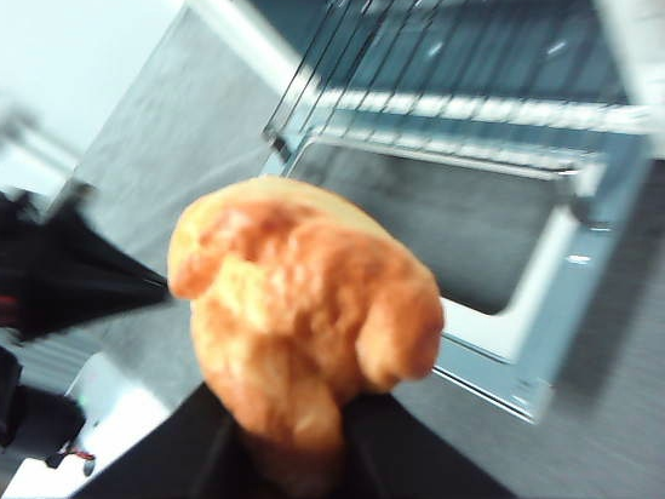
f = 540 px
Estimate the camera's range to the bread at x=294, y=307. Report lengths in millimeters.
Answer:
Roughly 83 mm.
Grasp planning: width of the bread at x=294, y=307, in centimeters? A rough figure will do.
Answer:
It measures about 4 cm.
